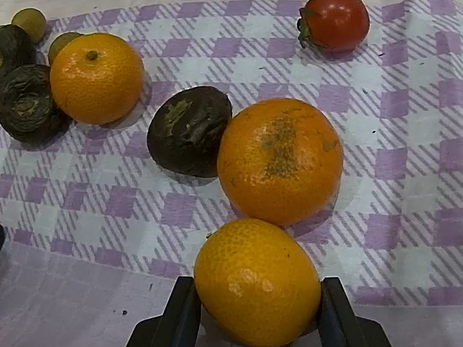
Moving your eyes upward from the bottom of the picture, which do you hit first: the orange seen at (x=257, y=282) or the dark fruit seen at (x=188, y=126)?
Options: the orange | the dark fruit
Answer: the orange
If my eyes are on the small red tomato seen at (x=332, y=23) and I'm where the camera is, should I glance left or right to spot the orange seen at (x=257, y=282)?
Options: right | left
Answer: left
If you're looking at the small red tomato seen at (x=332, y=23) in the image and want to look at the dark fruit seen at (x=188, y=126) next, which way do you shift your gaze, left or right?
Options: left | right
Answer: left
